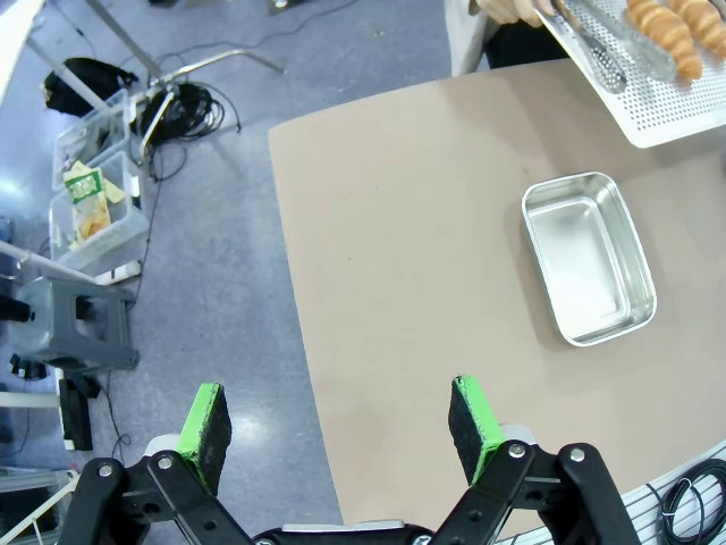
> Of the two, the spot at (403, 316) and the spot at (172, 371), which is closest to the camera?
1. the spot at (172, 371) 2. the spot at (403, 316)
2. the spot at (403, 316)
> what depth is the spot at (684, 164) at
1. 124.2 centimeters 2. 44.7 centimeters 3. 26.9 centimeters 4. 74.6 centimeters
2. 44.7 centimeters
> Does the gap between the lens and the spot at (315, 379) exceed 60 centimeters?
1. Yes 2. No
2. No
> Give me the range from the camera to the spot at (209, 176).
1. 159.0 centimeters 2. 85.6 centimeters
1. 159.0 centimeters
